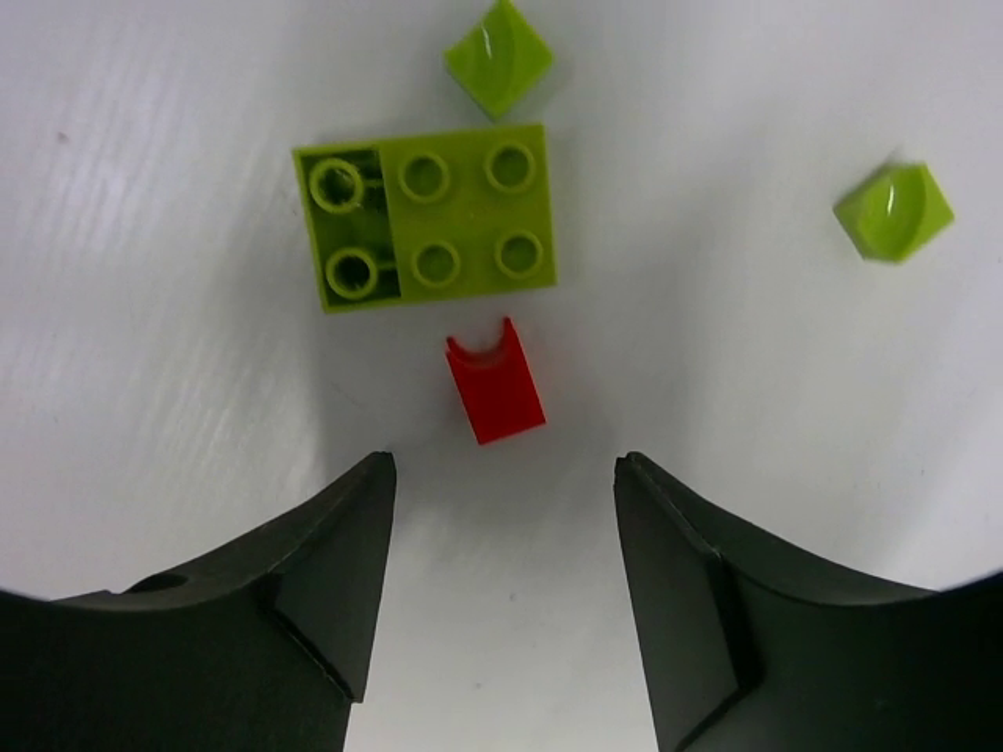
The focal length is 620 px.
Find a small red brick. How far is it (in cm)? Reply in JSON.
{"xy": [496, 381], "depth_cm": 13.3}
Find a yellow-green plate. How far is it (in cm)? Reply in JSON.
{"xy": [427, 215], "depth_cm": 11.6}
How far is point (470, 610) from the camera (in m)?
0.165
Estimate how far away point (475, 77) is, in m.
0.121
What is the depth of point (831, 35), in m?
0.132
